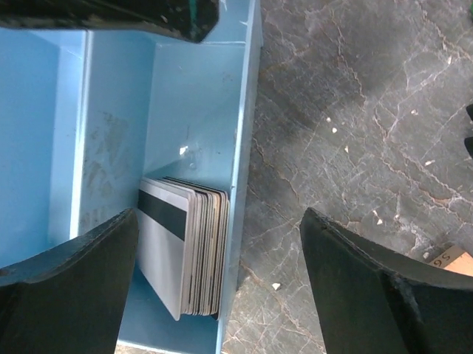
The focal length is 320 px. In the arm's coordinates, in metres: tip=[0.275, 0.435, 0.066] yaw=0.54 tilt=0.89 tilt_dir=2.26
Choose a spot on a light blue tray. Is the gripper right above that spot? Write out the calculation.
Light blue tray: pixel (89, 110)
Spot straight below the gripper: (218, 213)
Gap right in the image ~ -0.059 m
Gap up in the image ~ 0.048 m
Image right, in the arm's axes = (cos(yaw), sin(yaw)) = (cos(0.54), sin(0.54)) = (0.858, 0.514)
Image up, in the arm's axes = (-sin(yaw), cos(yaw)) = (-0.514, 0.858)
Move = gap right * image right + gap up * image up = -0.059 * (0.858, 0.514) + 0.048 * (-0.514, 0.858) = (-0.075, 0.011) m
Target = tip + move = (0.275, 0.435) + (-0.075, 0.011) = (0.200, 0.446) m
Length of the move = sqrt((-0.075)**2 + 0.011**2) = 0.076 m
Lined up (within 0.02 m)? 0.076 >= 0.02, so no
